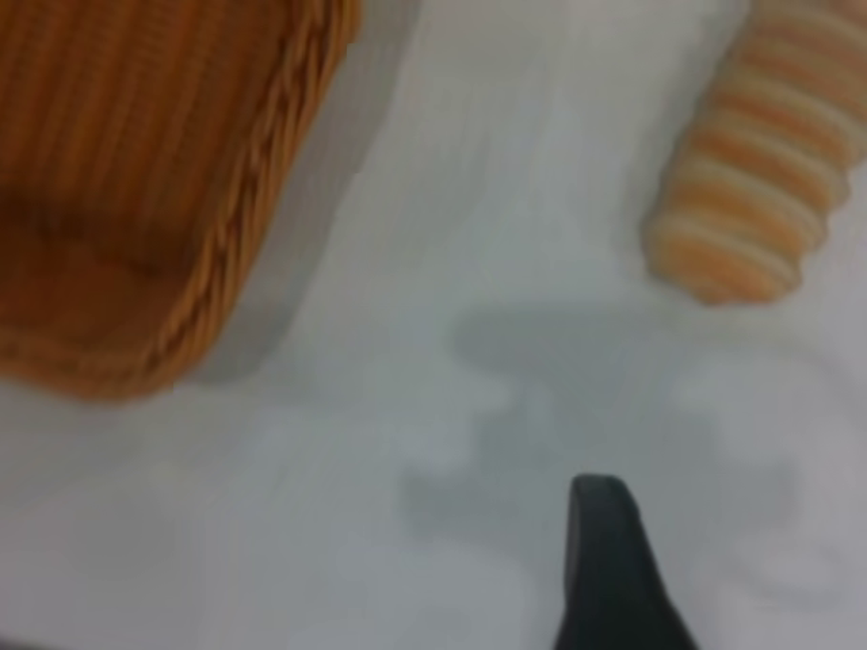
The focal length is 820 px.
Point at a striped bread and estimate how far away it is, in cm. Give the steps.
Location: (768, 149)
Endpoints: (701, 106), (848, 185)
Size in pixels = sqrt((848 - 701)**2 + (185 - 106)**2) = 167 px
Actual size ~ 6.1 cm
Distance from the camera = focal length * actual size / size in pixels = 820 * 6.1 / 167 = 30.0 cm
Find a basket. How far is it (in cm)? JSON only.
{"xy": [157, 115], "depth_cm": 32.9}
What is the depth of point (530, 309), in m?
0.333
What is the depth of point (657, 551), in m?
0.332
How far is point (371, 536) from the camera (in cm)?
33.2
